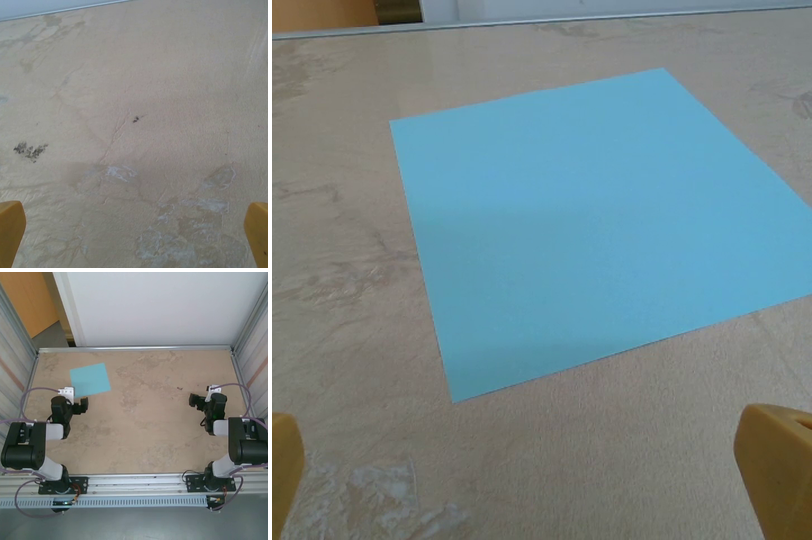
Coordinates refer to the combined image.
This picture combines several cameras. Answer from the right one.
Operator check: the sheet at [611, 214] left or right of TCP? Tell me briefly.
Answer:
Right, as far as I can tell.
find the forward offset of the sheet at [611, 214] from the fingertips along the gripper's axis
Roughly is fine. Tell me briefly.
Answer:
6 inches more.
